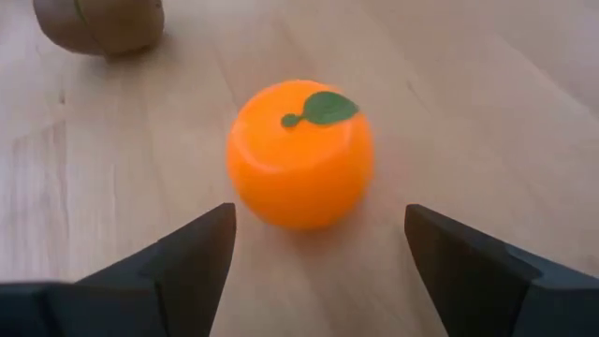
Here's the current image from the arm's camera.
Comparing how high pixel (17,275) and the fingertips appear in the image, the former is lower.
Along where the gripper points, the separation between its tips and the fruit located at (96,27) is 8.6 cm.
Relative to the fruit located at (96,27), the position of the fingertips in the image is lower.
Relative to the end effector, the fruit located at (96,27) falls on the left.
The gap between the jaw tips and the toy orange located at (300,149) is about 3.1 cm.
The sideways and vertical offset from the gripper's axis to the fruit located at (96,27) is 12.2 cm to the left and 6.8 cm up.
